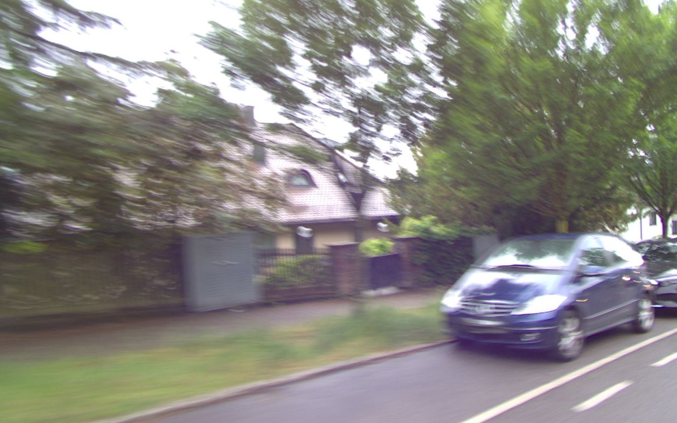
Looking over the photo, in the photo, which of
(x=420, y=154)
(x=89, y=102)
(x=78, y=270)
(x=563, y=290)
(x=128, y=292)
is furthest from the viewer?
(x=420, y=154)

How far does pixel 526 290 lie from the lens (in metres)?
5.65

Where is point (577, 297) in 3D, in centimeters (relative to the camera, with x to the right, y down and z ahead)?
(301, 103, 558)

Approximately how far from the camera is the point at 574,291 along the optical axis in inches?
219

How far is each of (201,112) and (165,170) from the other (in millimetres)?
2725

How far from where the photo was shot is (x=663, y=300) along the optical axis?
8242 mm

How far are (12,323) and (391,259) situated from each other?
8.32m

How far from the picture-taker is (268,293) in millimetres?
10039

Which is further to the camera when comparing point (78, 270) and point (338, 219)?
point (338, 219)

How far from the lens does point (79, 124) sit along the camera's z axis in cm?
695

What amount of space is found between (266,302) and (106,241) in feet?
11.0

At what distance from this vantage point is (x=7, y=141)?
695 centimetres

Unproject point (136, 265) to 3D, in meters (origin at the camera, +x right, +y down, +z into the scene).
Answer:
(-3.77, 0.98, 8.51)

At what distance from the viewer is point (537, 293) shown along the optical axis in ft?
18.4

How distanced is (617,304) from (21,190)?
32.2 ft

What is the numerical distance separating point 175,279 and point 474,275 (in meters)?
5.85

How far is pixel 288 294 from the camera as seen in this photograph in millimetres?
10350

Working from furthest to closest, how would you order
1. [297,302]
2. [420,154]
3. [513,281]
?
[420,154], [297,302], [513,281]

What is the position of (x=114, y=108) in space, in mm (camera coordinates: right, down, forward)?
(-3371, -1496, 6958)

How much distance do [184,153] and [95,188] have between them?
166cm

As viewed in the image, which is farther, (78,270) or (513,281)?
(78,270)

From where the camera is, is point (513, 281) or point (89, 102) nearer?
point (513, 281)

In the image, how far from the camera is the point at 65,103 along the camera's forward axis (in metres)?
6.79
